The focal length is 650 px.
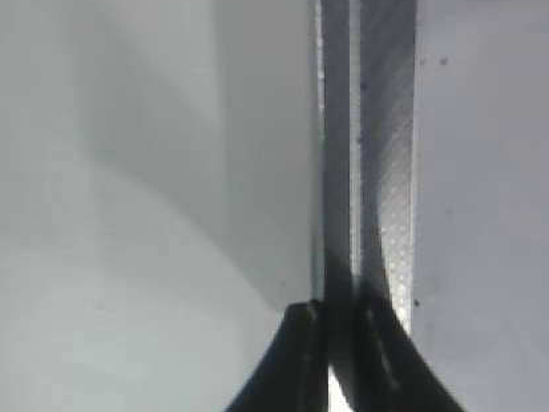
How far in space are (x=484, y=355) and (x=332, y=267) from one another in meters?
0.05

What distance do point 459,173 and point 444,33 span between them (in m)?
0.03

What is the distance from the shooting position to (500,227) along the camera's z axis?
124mm

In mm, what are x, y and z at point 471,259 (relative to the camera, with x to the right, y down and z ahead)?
(39, 11, 127)

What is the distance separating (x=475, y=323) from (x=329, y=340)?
3.6 centimetres

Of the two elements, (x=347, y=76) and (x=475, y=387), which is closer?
(x=347, y=76)

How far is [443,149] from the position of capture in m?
0.12

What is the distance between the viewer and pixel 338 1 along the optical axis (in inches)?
3.90

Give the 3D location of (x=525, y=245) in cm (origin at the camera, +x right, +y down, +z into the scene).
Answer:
(4.9, 0.8, 12.6)

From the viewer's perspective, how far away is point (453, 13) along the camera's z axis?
0.11 m

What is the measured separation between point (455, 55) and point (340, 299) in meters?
0.05

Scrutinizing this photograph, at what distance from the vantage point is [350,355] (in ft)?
0.39

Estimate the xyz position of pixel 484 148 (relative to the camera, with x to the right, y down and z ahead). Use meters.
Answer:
(0.038, -0.011, 0.117)

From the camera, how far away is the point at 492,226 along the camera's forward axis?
0.12 metres

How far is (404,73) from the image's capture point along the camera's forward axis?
10.3 centimetres

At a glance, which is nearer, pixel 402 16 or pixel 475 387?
pixel 402 16

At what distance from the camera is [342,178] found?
0.11 meters

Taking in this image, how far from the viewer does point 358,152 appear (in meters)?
0.11

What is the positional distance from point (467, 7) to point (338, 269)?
50mm
